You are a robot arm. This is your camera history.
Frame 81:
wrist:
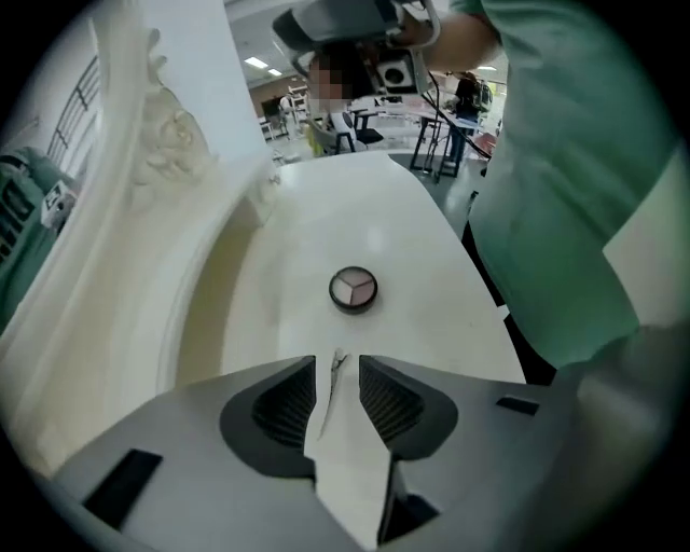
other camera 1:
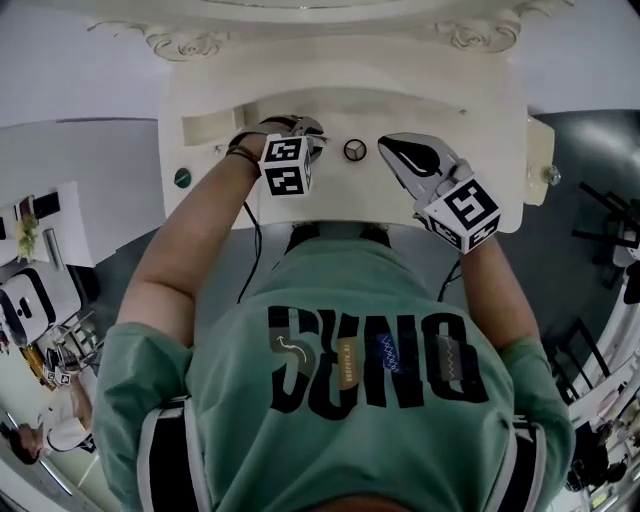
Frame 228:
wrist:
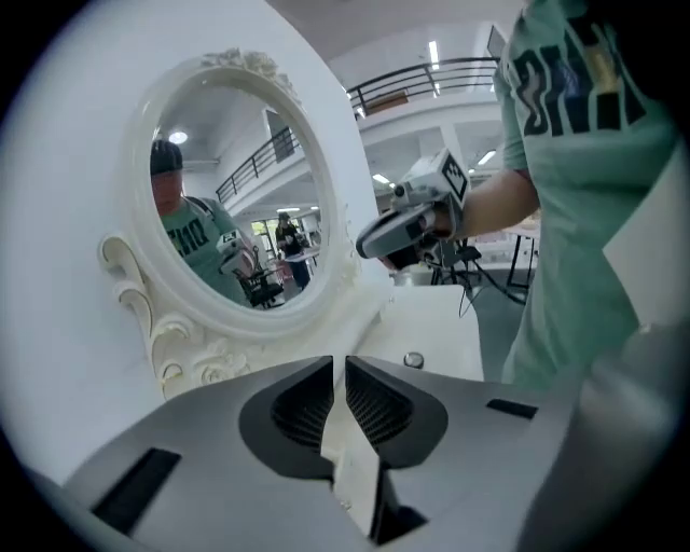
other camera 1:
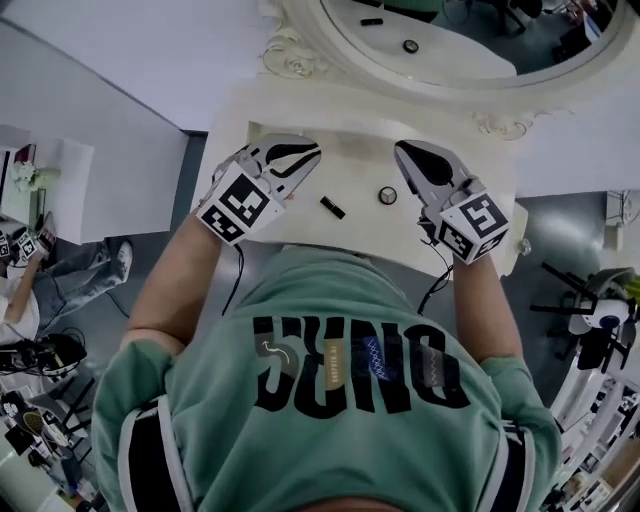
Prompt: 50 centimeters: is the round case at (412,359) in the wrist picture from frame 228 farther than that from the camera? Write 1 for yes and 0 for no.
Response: 0

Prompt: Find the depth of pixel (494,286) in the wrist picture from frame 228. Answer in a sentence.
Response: Pixel (494,286) in the wrist picture from frame 228 is at a depth of 191.2 centimeters.

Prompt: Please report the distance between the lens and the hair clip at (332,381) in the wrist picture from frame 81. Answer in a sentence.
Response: As far as I can tell, the hair clip at (332,381) in the wrist picture from frame 81 is 13.0 centimeters from the camera.

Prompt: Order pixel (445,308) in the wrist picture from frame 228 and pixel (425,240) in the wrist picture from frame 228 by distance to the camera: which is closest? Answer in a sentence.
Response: Comparing pixel (445,308) in the wrist picture from frame 228 with pixel (425,240) in the wrist picture from frame 228, the nearer to the camera is pixel (425,240) in the wrist picture from frame 228.

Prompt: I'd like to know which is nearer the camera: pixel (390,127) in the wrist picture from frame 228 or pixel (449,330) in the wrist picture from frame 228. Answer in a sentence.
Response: Pixel (390,127) in the wrist picture from frame 228 and pixel (449,330) in the wrist picture from frame 228 differ in depth, and the closer of them is pixel (449,330) in the wrist picture from frame 228.

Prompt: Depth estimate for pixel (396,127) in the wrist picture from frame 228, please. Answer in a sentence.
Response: The camera sees pixel (396,127) in the wrist picture from frame 228 at a depth of 205.8 centimeters.

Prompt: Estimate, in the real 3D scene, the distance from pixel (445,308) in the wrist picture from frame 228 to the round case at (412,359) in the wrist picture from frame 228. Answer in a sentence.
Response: The vector from pixel (445,308) in the wrist picture from frame 228 to the round case at (412,359) in the wrist picture from frame 228 has a length of 26.5 centimeters.

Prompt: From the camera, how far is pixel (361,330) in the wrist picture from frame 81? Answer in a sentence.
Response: Measured from the camera, pixel (361,330) in the wrist picture from frame 81 is 15.2 centimeters away.

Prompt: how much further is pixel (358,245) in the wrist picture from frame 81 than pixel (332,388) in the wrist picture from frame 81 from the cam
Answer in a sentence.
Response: Taking pixel (332,388) in the wrist picture from frame 81 as the reference, pixel (358,245) in the wrist picture from frame 81 is farther away by 8.4 centimeters.

